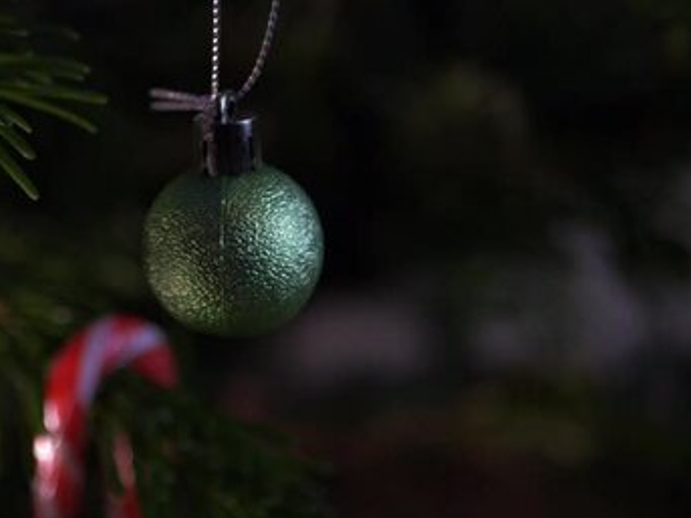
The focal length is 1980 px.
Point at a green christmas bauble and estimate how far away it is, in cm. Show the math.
Location: (232, 250)
Edges: (144, 259), (321, 242)
Size in the image = √((321 − 144)² + (259 − 242)²) = 178 px
True size ≈ 3.0 cm
Depth = focal length × true size / size in the image = 1980 × 3.0 / 178 = 33.4 cm
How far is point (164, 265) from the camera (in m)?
0.336
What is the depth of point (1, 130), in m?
0.319
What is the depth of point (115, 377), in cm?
40.6
